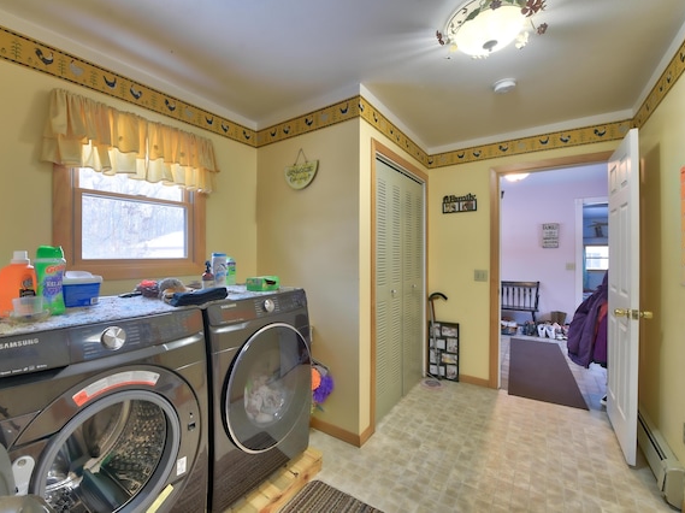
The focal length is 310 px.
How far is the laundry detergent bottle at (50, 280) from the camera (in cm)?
108.8
